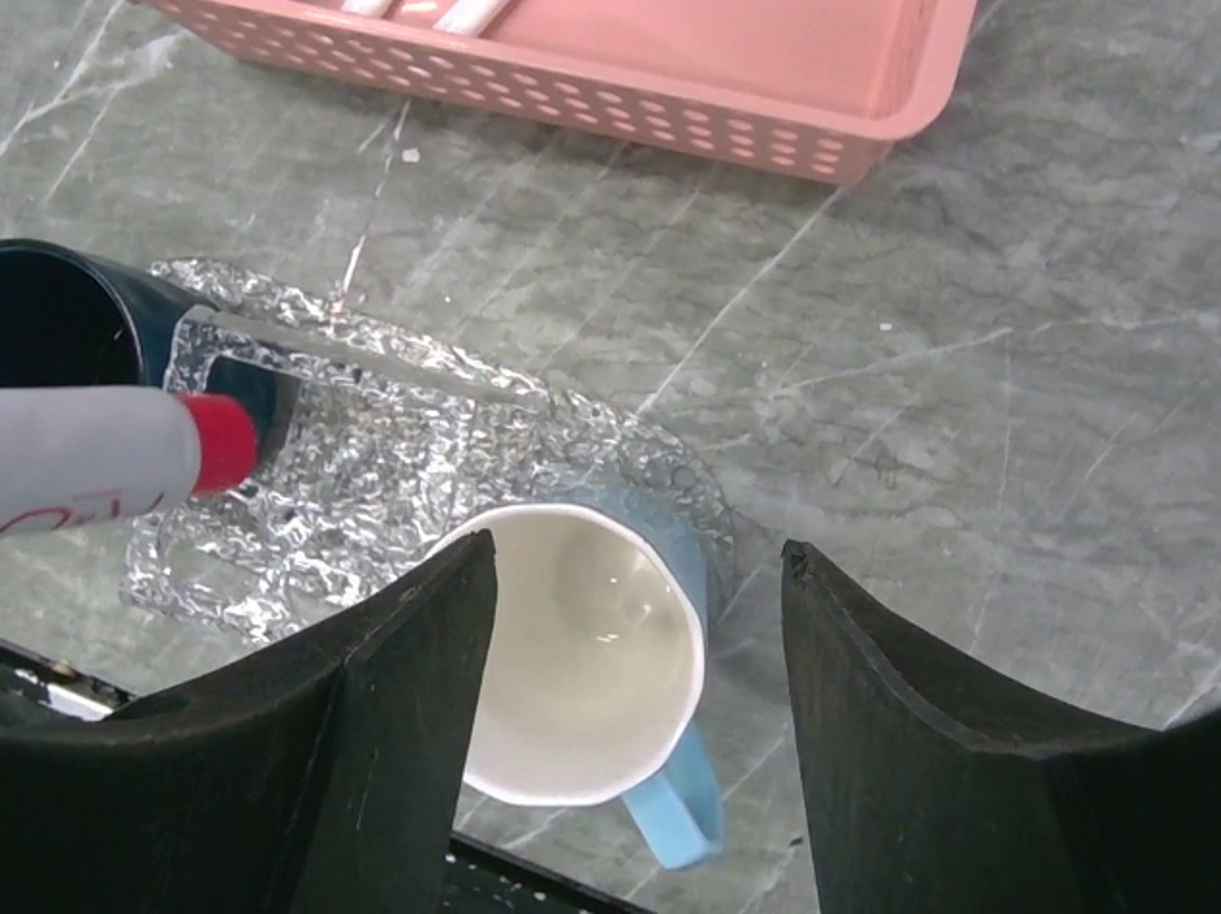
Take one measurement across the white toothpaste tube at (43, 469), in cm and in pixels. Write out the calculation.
Physical size ≈ 2.9 cm
Opposite edges: (42, 389), (45, 530)
Apparent size = √((45 - 42)² + (530 - 389)²) = 141 px
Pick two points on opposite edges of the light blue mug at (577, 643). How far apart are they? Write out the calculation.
Physical size ≈ 8.3 cm
Opposite edges: (568, 492), (587, 804)
Apparent size = √((587 - 568)² + (804 - 492)²) = 313 px
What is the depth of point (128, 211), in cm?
35.3
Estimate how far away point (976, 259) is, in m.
0.32
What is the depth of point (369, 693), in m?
0.09
